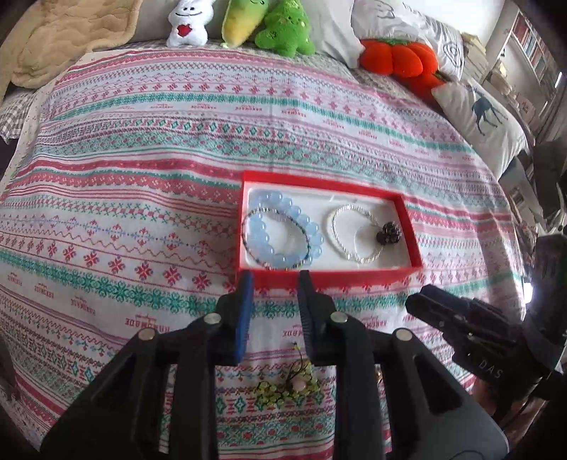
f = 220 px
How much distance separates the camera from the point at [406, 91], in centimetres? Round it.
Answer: 56 centimetres.
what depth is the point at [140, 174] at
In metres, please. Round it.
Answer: 0.21 metres.
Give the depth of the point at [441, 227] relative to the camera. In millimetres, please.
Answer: 284 millimetres.
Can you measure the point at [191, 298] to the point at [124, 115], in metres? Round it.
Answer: 0.28 metres.
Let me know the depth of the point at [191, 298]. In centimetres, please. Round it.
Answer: 17 centimetres.
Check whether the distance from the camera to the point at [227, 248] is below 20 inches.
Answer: Yes.
